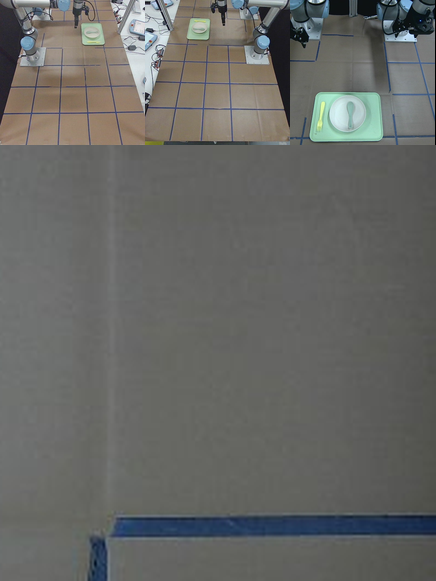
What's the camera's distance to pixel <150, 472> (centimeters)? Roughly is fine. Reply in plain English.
The distance between the lens and pixel <150, 472> is 48 cm.
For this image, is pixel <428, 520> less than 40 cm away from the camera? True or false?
false
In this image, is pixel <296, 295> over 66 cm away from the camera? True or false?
false
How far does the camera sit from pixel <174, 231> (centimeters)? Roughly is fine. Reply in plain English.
Pixel <174, 231> is at a depth of 44 cm.
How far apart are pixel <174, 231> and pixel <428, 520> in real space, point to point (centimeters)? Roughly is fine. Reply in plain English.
Taking depth into account, pixel <174, 231> and pixel <428, 520> are 19 cm apart.
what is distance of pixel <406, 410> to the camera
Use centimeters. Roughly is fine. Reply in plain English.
The distance from the camera to pixel <406, 410> is 48 cm.
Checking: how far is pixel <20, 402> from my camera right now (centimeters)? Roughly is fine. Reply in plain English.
The distance from the camera to pixel <20, 402> is 46 cm.
